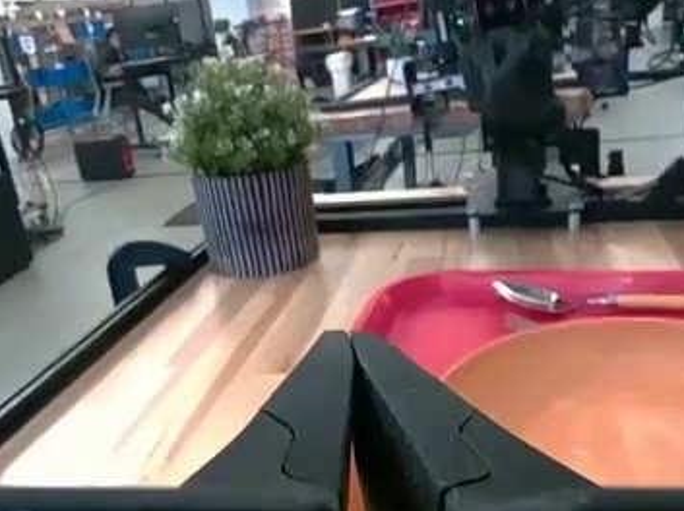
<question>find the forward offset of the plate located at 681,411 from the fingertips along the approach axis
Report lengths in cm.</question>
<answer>22.5 centimeters.</answer>
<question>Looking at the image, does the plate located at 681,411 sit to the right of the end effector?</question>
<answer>Yes</answer>
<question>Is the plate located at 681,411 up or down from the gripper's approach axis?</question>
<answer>Down.</answer>
